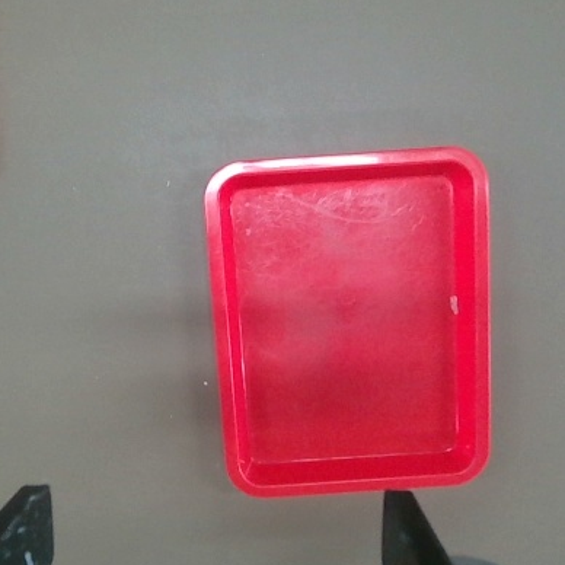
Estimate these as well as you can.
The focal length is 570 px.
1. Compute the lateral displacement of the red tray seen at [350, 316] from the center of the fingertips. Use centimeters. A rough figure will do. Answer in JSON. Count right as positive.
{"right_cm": 11}
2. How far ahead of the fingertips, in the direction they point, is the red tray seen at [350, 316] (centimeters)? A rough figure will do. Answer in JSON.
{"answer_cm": 40}
